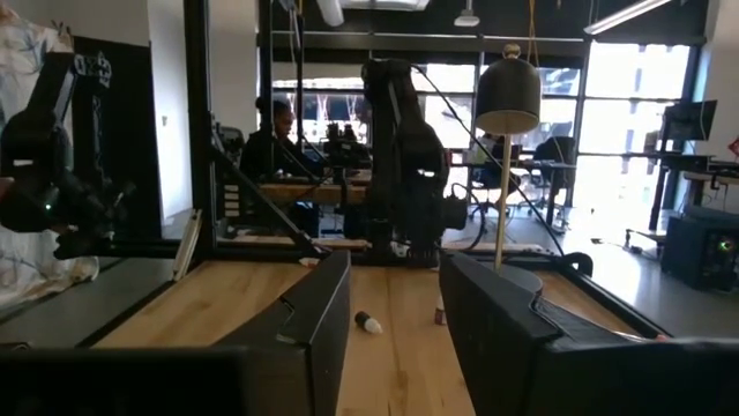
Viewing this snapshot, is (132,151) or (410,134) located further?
(132,151)

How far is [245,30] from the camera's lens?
4013 millimetres

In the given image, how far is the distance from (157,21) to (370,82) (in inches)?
140.34

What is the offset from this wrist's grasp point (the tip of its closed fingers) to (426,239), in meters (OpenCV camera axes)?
(0.079, 0.032, 0.471)

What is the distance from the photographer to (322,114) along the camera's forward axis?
16.419 feet

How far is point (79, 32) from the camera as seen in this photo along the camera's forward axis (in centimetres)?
305.7

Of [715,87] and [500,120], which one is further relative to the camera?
[715,87]

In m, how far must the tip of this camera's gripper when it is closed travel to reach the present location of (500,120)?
0.51

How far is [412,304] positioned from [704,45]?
5.81 meters

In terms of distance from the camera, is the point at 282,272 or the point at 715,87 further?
the point at 715,87

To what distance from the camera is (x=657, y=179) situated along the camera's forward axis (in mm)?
3967

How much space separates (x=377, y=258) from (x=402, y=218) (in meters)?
0.23

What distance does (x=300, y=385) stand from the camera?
5.6cm

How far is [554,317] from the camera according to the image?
0.218ft

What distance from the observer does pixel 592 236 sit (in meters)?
4.14

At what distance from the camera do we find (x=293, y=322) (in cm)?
6.5

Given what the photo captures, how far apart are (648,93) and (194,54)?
5.60 meters

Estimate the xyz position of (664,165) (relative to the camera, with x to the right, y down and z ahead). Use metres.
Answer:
(3.124, -0.433, 3.922)

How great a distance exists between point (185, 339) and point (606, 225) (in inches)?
192.71

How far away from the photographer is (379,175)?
72.8 centimetres

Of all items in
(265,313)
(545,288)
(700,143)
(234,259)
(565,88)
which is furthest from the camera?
(565,88)

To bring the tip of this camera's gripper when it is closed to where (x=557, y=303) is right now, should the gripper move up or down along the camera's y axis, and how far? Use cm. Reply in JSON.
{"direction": "down", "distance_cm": 14.1}

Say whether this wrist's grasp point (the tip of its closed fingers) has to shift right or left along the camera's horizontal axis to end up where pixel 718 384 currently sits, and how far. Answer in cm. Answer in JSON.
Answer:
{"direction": "right", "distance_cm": 2.3}

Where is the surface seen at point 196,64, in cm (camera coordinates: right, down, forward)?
(-33.3, -27.7, 72.3)

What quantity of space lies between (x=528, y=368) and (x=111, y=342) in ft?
1.82

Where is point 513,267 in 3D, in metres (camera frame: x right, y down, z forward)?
(0.275, 0.115, 0.713)

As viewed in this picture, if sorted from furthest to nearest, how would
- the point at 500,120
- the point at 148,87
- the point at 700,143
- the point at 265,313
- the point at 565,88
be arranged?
the point at 565,88 > the point at 700,143 > the point at 148,87 > the point at 500,120 > the point at 265,313
